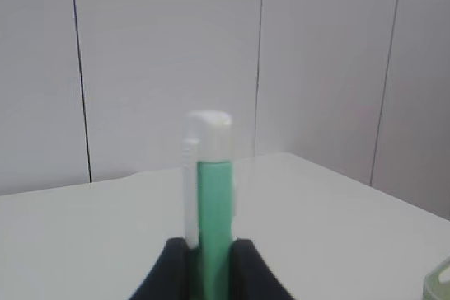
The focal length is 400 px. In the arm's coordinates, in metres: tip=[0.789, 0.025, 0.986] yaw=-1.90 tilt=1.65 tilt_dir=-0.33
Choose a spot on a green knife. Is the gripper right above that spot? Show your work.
Green knife: at (214, 251)
Going straight down, the gripper lands at: (210, 270)
Offset right in the image ≈ 0.001 m
Offset up in the image ≈ -0.005 m, ignoring height (the point only appears above the landing spot because of the viewpoint)
Image right, in the arm's axes = (cos(yaw), sin(yaw)) = (cos(-1.90), sin(-1.90)) = (-0.323, -0.946)
Image up, in the arm's axes = (-sin(yaw), cos(yaw)) = (0.946, -0.323)
Move = offset right · image right + offset up · image up = 0.001 · (-0.323, -0.946) + (-0.005) · (0.946, -0.323) = (-0.005, 0.001) m
Target = tip + move = (0.789, 0.025) + (-0.005, 0.001) = (0.784, 0.026) m
Distance to move = √((-0.005)² + 0.001²) = 0.005 m
Lined up (within 0.02 m)? 0.005 < 0.02, so yes
